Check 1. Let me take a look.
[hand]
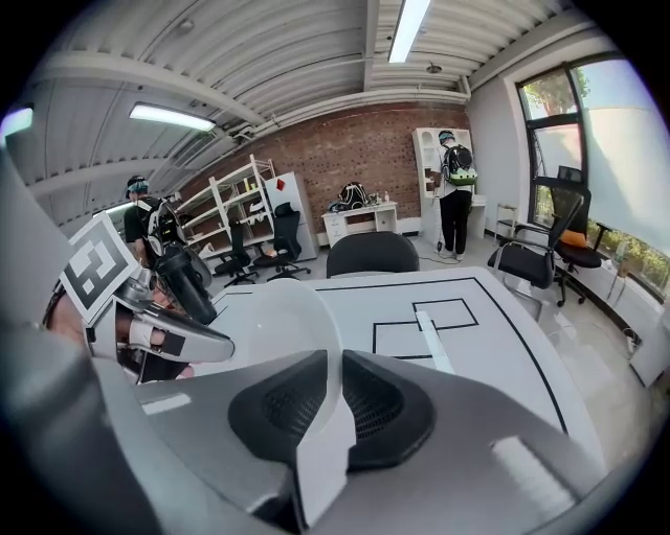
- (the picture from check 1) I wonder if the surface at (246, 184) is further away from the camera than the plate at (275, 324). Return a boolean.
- True
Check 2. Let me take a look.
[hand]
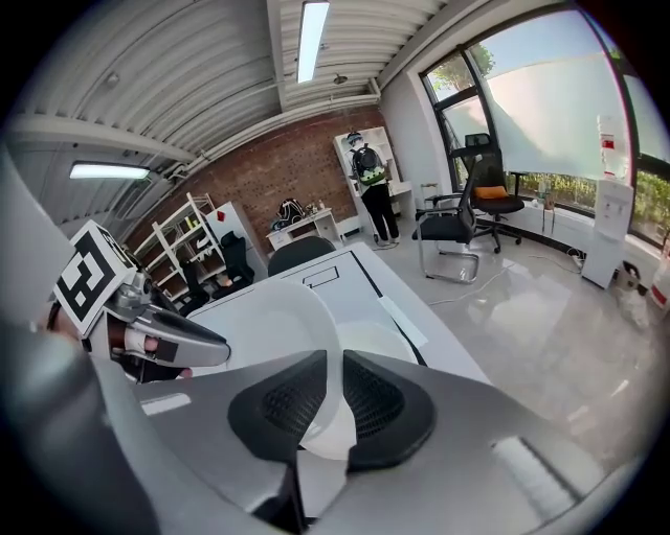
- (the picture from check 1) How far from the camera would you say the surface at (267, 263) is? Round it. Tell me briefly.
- Approximately 6 feet.
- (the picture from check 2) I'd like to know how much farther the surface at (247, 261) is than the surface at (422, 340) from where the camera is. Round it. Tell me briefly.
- I'd say 8 feet.
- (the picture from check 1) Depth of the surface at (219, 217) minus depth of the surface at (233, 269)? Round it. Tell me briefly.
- About 2 feet further away.
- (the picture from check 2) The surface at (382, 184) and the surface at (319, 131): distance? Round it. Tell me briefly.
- About 6 feet apart.
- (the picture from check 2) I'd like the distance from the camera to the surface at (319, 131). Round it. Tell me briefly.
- Estimated at 8 feet.
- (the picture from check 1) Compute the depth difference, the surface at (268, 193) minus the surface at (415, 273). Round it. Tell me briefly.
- The surface at (268, 193) is farther by 6 feet.
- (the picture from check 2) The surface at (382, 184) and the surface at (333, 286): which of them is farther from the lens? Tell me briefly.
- Probably the surface at (382, 184).
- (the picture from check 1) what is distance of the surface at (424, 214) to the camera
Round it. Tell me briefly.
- Close to 8 feet.
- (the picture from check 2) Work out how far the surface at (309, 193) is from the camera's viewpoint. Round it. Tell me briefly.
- About 9 feet from the camera.
